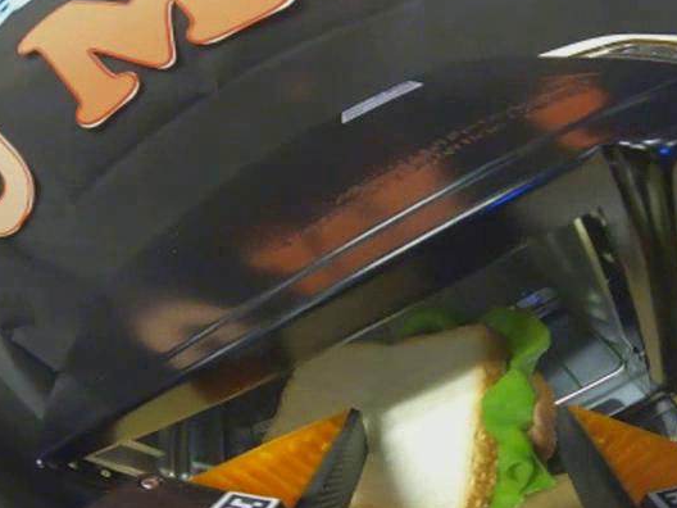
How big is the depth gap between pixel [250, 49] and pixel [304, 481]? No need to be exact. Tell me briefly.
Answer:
Around 35 cm, I think.
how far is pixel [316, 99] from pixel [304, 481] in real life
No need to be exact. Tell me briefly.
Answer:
Somewhere around 48 cm.
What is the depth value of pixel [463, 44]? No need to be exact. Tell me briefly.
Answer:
44 cm, roughly.
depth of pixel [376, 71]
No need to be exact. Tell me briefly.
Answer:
Approximately 47 cm.
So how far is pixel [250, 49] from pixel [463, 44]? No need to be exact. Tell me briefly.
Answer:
Straight line: 26 cm.
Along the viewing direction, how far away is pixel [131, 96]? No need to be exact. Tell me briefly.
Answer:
Looks like 47 cm.
